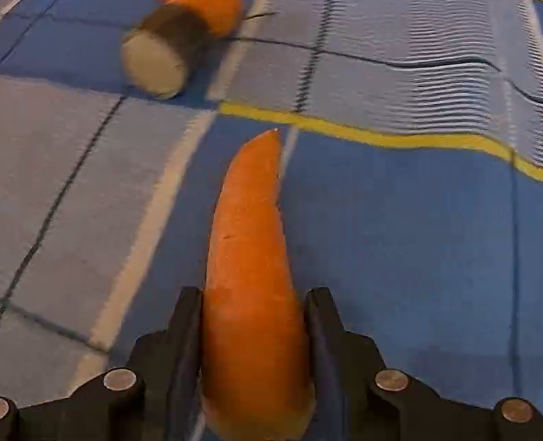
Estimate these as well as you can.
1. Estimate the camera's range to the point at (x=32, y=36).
Roughly 0.200 metres.
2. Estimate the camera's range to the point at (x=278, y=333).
Roughly 0.099 metres.
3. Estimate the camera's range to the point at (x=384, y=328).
Roughly 0.124 metres.
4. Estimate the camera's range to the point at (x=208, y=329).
Roughly 0.102 metres.
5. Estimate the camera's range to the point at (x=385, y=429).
Roughly 0.070 metres.
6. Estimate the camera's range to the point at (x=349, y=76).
Roughly 0.177 metres.
